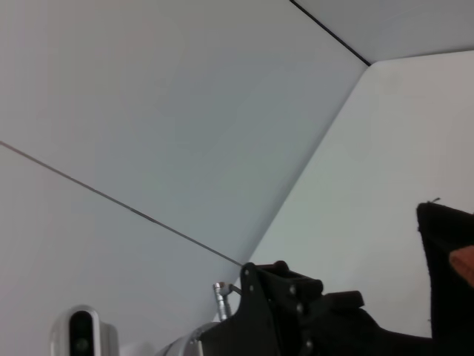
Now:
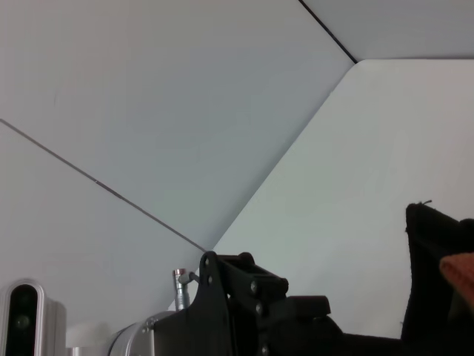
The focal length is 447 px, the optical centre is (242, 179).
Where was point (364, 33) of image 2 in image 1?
[372, 36]
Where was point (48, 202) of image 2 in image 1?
[88, 233]
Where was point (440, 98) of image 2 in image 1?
[455, 91]
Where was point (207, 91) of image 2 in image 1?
[225, 111]
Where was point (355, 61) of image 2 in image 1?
[369, 64]
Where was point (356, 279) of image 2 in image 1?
[391, 279]
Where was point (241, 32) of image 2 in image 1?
[253, 51]
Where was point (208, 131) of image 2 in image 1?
[231, 149]
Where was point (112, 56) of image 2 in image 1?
[133, 90]
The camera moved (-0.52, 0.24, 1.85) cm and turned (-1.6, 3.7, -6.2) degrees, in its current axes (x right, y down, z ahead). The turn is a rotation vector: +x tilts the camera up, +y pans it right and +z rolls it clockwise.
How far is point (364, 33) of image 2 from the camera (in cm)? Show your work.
In image 1: (372, 36)
Lens distortion: small
Without the rotation = (372, 36) rotated by (1.6, -3.7, 6.2) degrees = (357, 38)
Disparity in x = 357 - 364 = -7 px, too small to triangulate
Depth ≈ 66.0 cm
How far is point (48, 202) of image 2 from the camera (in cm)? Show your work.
In image 1: (88, 233)
Lens distortion: small
Without the rotation = (88, 233) rotated by (1.6, -3.7, 6.2) degrees = (51, 203)
Disparity in x = 51 - 48 = 3 px, too small to triangulate
Depth ≈ 61.1 cm
